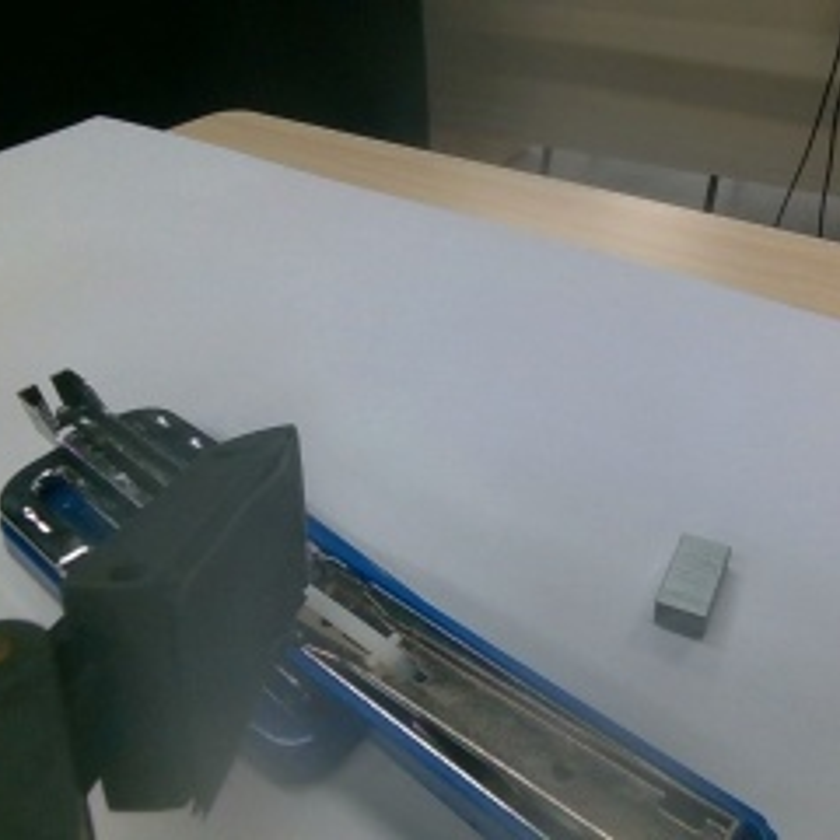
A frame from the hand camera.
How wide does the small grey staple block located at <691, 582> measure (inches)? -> Around 0.5in across.
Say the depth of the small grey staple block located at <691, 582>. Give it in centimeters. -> It's about 18.7cm away.
